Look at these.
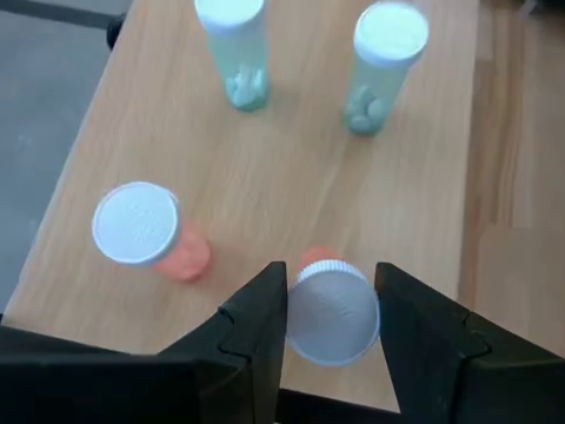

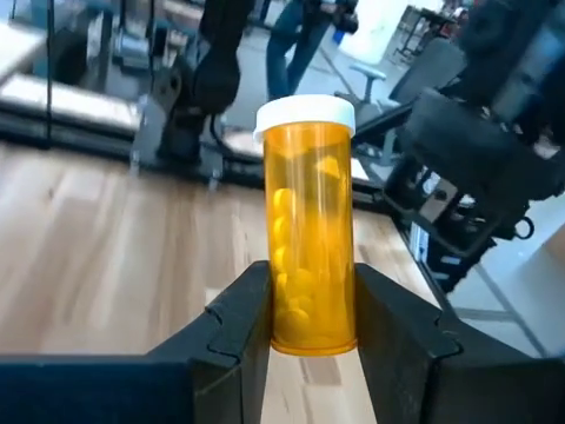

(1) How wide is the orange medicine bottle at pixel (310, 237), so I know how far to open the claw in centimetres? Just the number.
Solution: 2.2
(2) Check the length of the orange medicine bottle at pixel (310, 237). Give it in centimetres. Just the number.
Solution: 6.4
